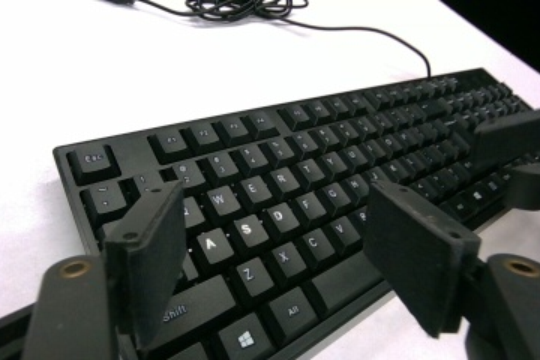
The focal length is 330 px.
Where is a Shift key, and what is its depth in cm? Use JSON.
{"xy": [198, 308], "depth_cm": 12.5}
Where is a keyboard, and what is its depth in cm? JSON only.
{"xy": [275, 165], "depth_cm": 18.1}
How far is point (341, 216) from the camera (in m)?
0.179
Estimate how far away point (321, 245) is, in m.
0.158
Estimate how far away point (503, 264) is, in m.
0.064
